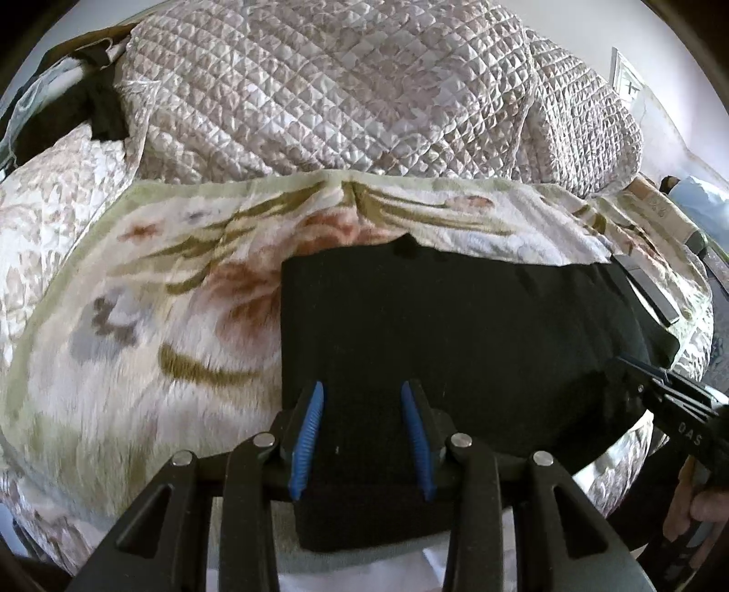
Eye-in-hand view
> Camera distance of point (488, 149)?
The depth is 48.7 cm.
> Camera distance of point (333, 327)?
The depth is 16.7 cm.
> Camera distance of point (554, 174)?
The depth is 51.6 cm.
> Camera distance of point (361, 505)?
The depth is 10.0 cm.
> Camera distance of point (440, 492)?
The depth is 6.2 cm.
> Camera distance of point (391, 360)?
The depth is 15.4 cm.
